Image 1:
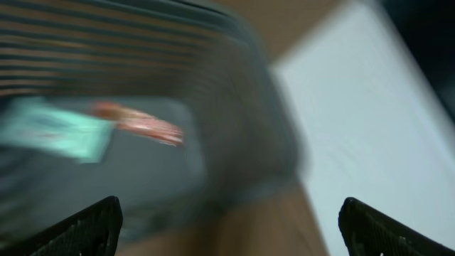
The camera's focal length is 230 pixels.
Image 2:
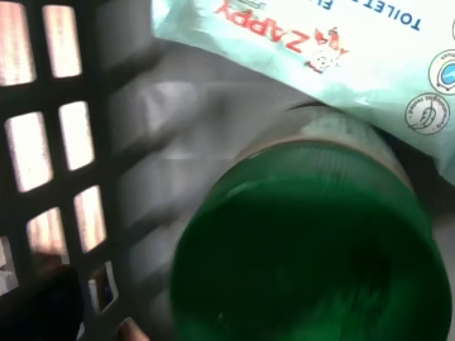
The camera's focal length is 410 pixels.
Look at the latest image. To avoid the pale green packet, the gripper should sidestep left.
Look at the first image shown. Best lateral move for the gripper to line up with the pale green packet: left.
